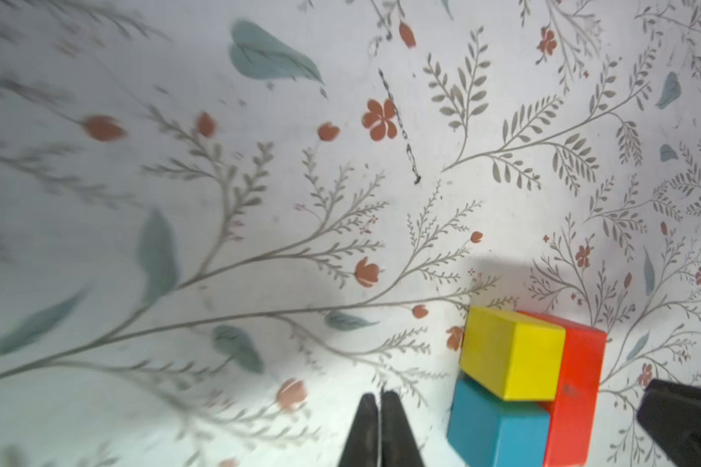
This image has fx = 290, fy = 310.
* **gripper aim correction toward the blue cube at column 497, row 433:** Right 1.9 inches; down 1.2 inches.
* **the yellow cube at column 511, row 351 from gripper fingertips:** 2.3 inches.
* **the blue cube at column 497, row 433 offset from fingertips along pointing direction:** 0.4 inches.
